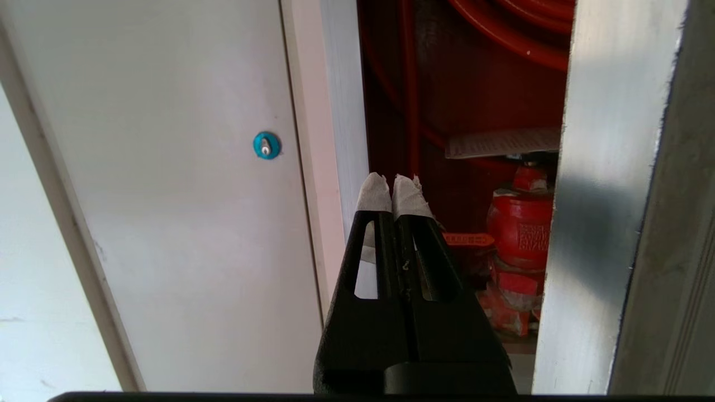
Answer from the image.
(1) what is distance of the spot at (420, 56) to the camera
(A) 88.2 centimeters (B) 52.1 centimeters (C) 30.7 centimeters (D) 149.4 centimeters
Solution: B
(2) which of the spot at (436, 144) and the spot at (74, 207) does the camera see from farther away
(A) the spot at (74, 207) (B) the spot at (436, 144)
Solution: A
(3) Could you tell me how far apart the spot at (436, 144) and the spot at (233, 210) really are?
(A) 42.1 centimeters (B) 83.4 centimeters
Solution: A
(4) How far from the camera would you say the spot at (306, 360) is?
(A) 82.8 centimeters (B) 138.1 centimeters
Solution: A
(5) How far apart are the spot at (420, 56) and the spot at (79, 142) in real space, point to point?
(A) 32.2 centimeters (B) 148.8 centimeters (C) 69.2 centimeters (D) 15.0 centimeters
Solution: C
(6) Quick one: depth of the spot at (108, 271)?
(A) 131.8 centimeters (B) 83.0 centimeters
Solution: B
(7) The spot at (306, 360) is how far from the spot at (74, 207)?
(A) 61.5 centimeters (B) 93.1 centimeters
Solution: A
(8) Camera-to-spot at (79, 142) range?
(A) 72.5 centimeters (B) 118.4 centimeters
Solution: A
